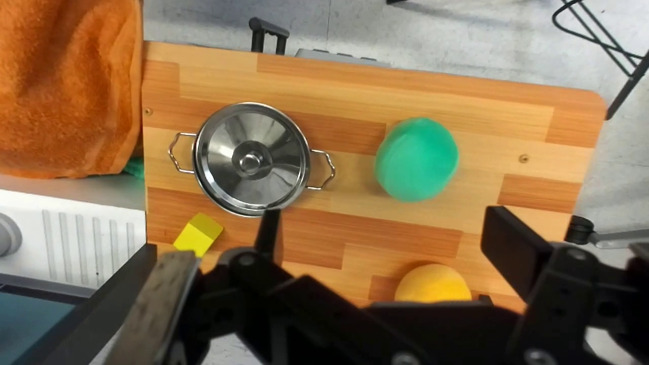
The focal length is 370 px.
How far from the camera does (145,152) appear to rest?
0.36 meters

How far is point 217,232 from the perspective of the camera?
1.162 feet

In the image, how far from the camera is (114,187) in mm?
409

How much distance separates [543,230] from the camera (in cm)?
33.7

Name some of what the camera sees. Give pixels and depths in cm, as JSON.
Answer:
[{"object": "yellow ball", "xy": [434, 284], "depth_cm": 33.4}, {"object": "yellow block", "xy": [199, 234], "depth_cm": 34.5}, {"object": "small lidded steel pot", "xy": [251, 159], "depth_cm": 32.7}]

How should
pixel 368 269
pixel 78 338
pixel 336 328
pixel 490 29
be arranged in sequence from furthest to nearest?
pixel 490 29
pixel 368 269
pixel 78 338
pixel 336 328

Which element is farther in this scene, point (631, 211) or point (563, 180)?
point (631, 211)

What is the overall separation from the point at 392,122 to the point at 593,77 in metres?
0.86

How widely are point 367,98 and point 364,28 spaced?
66.4 cm

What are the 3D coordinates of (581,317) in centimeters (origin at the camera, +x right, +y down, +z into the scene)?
(5.7, 2.9, 8.2)

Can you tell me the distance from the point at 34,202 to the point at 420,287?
0.39 metres

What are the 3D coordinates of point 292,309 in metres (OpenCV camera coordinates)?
(-0.007, 0.029, 0.085)

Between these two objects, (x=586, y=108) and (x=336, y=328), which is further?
(x=586, y=108)

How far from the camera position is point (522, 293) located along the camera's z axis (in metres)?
0.13

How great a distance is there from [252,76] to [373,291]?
9.32 inches

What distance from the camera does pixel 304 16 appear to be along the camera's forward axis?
0.91m

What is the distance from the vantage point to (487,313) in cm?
9.2

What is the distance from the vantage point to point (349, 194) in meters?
0.34
